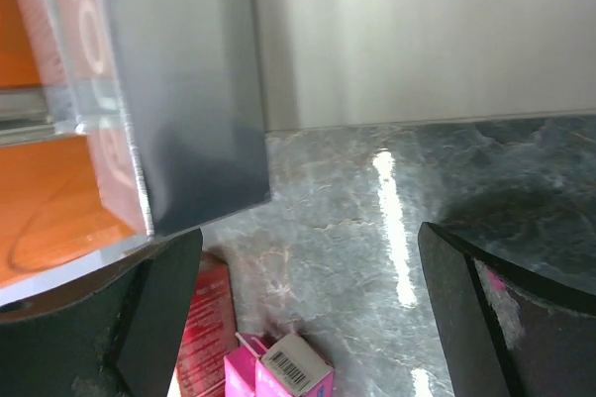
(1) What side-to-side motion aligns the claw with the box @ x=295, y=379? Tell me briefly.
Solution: 0.4 inches to the left, more or less.
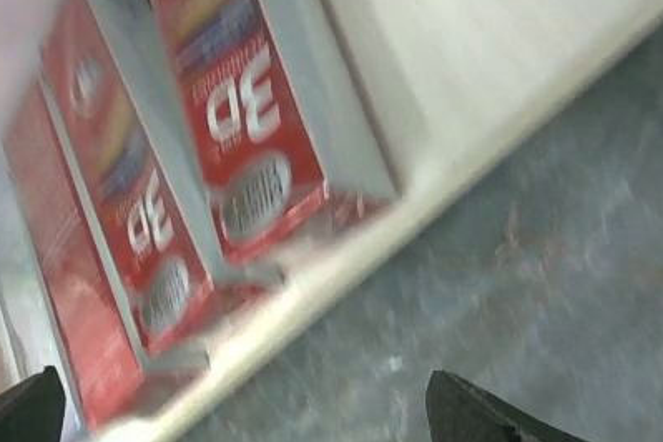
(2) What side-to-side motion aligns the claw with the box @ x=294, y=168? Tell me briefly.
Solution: 0.6 inches to the right, more or less.
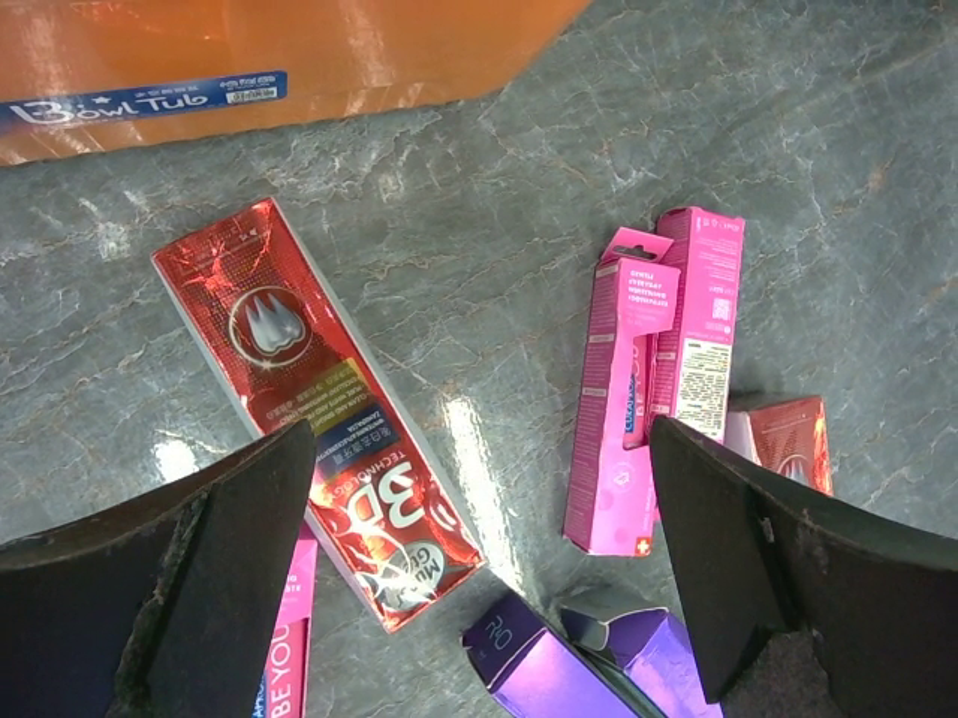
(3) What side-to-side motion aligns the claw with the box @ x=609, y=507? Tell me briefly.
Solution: 2.6 inches to the right, more or less.
